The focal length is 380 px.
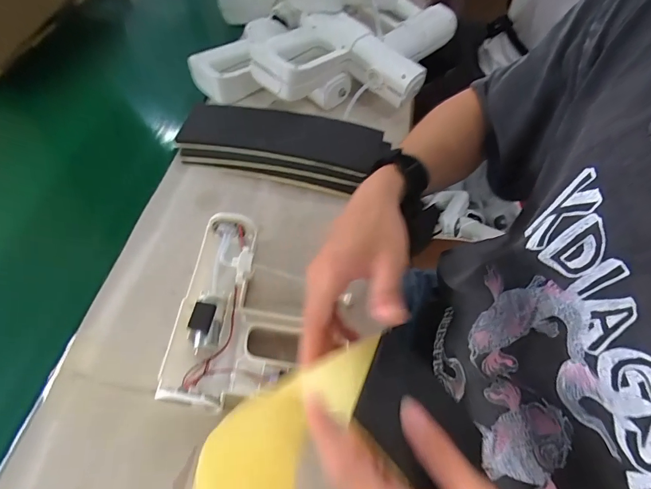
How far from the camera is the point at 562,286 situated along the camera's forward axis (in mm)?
278

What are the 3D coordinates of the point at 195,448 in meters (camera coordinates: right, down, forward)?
(-0.119, 0.187, 0.346)

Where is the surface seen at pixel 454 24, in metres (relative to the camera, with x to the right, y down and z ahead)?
(0.239, -0.406, 0.696)

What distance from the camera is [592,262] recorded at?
0.801 feet

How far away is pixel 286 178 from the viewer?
0.529 metres

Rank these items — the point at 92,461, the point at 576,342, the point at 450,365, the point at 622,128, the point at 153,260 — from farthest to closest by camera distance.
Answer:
the point at 153,260 → the point at 450,365 → the point at 92,461 → the point at 576,342 → the point at 622,128

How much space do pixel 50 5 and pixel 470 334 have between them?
1.135 meters

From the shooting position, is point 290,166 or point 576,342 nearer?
point 576,342

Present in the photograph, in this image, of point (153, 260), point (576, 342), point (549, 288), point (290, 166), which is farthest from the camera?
point (290, 166)

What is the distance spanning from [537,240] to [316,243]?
0.262 meters

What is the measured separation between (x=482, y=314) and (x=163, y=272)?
1.219 feet

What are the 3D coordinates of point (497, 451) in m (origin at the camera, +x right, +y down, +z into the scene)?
(0.158, 0.190, 0.347)

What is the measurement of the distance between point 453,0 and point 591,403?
0.901m

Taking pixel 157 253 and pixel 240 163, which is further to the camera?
pixel 240 163

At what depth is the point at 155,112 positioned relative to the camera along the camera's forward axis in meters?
1.766

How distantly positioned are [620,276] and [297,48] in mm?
500

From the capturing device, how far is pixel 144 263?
467 millimetres

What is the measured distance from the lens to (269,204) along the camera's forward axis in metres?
0.518

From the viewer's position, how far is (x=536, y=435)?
11.63 inches

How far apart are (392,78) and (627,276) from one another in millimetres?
434

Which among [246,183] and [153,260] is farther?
[246,183]

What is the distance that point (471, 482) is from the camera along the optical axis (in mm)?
211

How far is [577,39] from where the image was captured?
0.925ft
